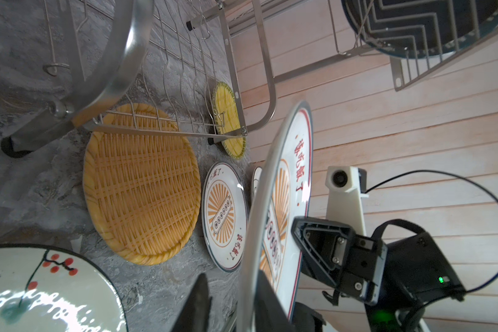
Which way, and how far, should the hand shift sideways to be centered on the woven orange plate at x=140, y=185?
(A) right by 10.4cm
(B) left by 10.4cm

B

Camera-to-woven orange plate at x=140, y=185 range?
(A) 12.2cm
(B) 24.6cm

B

